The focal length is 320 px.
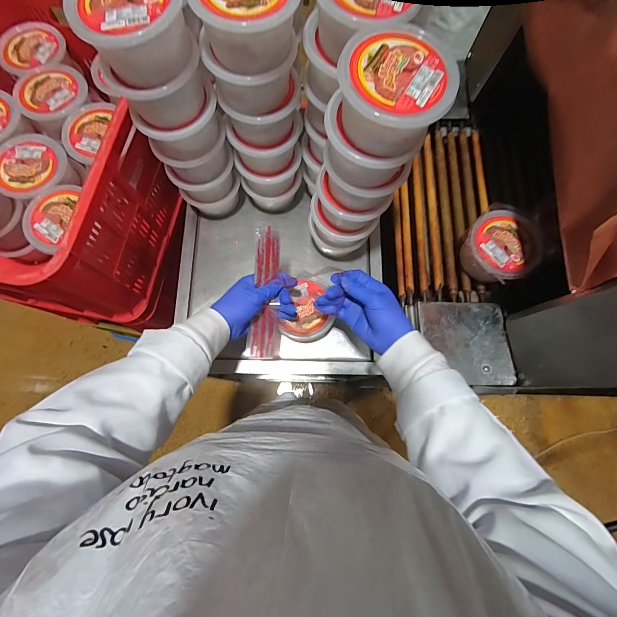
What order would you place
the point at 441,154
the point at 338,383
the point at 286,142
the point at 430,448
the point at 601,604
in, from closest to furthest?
the point at 601,604 → the point at 430,448 → the point at 286,142 → the point at 441,154 → the point at 338,383

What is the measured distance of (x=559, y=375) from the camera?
504mm

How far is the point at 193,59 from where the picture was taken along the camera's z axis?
0.390m

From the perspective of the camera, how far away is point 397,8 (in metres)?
0.343

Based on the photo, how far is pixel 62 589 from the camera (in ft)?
0.490

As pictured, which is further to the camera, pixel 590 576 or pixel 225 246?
pixel 225 246

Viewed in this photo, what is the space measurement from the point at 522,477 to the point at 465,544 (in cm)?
18.9

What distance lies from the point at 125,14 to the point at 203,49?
0.284ft

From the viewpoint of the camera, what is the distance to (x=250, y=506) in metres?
0.172

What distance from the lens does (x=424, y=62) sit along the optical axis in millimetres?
325

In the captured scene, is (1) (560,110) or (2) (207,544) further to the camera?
(1) (560,110)

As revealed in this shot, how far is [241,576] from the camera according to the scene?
0.127 metres

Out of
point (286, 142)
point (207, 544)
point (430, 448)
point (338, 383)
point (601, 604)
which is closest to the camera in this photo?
point (207, 544)

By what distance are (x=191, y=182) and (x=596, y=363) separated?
0.674 m

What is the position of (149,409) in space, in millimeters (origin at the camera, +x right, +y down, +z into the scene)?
(-175, 111, 358)

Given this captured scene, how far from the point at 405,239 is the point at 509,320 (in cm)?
22.9

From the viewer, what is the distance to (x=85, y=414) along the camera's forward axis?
1.059 feet

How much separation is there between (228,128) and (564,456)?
1694 mm

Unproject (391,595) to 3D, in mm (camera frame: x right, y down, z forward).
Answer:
(38, 131, 148)

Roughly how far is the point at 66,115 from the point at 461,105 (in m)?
0.774

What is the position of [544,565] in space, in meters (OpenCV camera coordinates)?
(0.174, 0.189, 0.238)

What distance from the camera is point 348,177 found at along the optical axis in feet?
1.433
